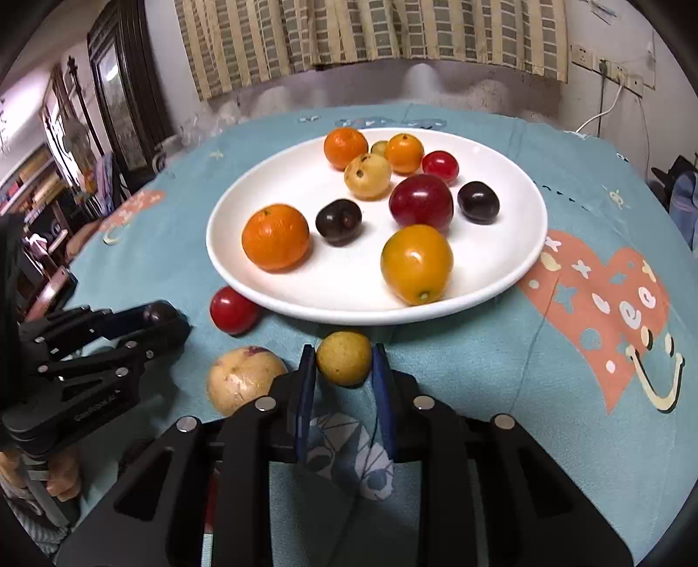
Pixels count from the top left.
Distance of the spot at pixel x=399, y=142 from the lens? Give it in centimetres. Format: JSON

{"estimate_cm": 21.4}

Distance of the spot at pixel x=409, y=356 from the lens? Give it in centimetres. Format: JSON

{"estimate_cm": 12.6}

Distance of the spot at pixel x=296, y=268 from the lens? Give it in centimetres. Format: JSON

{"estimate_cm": 17.3}

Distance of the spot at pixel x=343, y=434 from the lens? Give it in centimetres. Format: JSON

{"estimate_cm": 10.6}

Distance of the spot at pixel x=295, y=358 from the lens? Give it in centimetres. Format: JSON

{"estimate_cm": 13.6}

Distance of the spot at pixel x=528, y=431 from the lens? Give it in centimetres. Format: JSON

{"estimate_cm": 8.7}

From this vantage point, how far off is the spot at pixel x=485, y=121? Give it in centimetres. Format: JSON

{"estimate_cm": 33.1}

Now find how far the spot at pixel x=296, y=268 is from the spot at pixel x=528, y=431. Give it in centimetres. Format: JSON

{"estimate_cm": 16.3}

